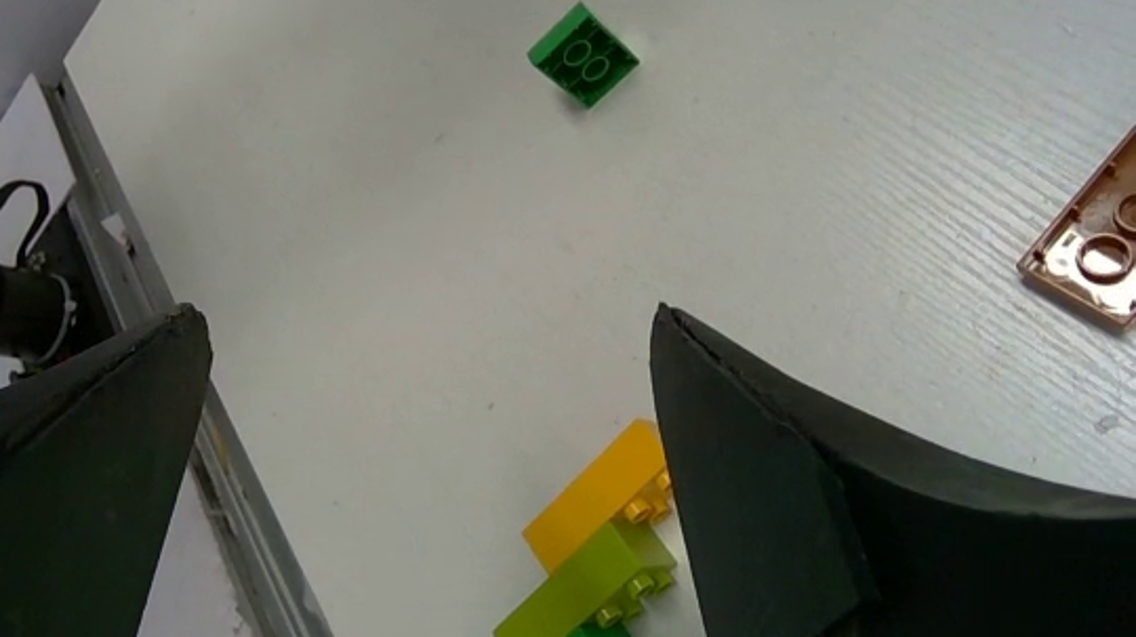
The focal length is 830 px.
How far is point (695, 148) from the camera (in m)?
0.34
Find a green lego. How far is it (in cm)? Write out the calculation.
Location: (577, 55)
Edges: (558, 83), (608, 32)
Size in the image = sqrt((608 - 558)**2 + (83 - 32)**2) = 71 px
Actual size ~ 3.0 cm
Depth = focal length * actual size / size in the image = 830 * 3.0 / 71 = 35.1 cm
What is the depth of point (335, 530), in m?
0.40
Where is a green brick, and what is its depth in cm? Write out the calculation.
Location: (623, 564)
Edges: (556, 570), (604, 625)
Size in the image = sqrt((604 - 556)**2 + (625 - 570)**2) = 73 px
Actual size ~ 2.4 cm
Depth = focal length * actual size / size in the image = 830 * 2.4 / 73 = 27.3 cm
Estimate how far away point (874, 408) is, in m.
0.28
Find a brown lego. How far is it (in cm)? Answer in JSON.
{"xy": [1082, 259], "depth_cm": 24.5}
